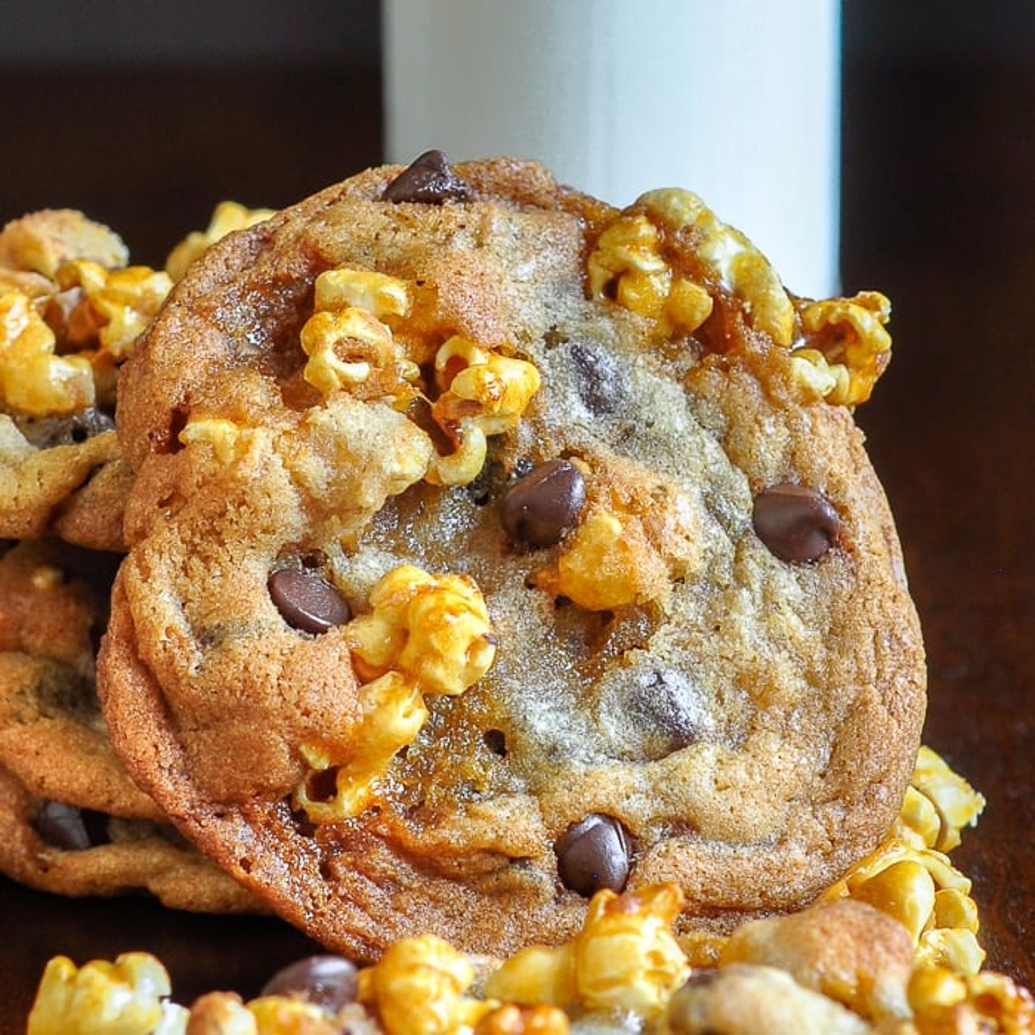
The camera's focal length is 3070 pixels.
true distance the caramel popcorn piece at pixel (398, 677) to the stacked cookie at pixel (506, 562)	2.4 centimeters
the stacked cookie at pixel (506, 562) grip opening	9.6 centimeters
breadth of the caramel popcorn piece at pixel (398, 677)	1.4 centimeters
